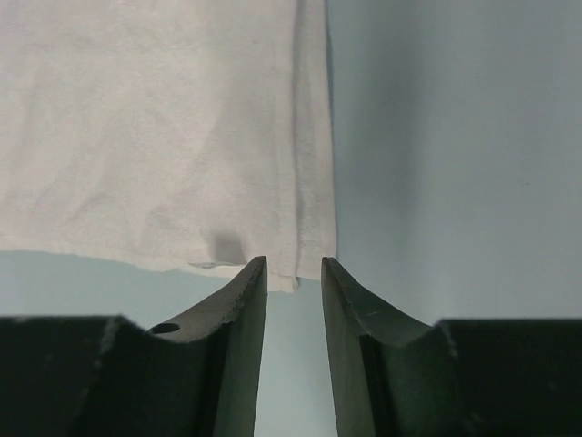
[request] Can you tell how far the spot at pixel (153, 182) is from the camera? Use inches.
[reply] 9.1 in
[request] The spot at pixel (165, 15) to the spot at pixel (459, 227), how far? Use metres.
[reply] 0.195 m
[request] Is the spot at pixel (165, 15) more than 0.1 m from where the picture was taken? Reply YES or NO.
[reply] YES
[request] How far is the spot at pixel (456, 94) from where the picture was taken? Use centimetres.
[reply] 16.6 cm
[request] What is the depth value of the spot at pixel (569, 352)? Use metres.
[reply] 0.032 m
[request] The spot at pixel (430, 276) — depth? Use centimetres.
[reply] 20.0 cm
